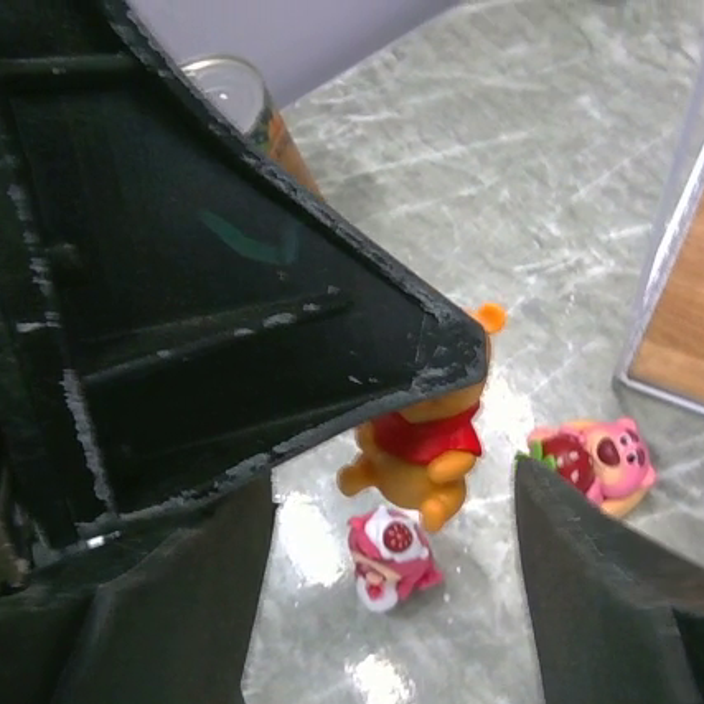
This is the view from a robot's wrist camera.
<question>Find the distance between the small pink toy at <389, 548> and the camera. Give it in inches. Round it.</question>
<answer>About 11 inches.</answer>
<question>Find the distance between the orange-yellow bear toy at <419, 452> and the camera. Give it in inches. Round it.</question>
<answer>About 6 inches.</answer>
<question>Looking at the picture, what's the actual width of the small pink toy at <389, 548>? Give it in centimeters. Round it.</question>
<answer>About 4 centimeters.</answer>
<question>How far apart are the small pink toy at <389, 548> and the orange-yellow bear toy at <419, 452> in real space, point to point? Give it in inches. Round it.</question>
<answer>About 6 inches.</answer>
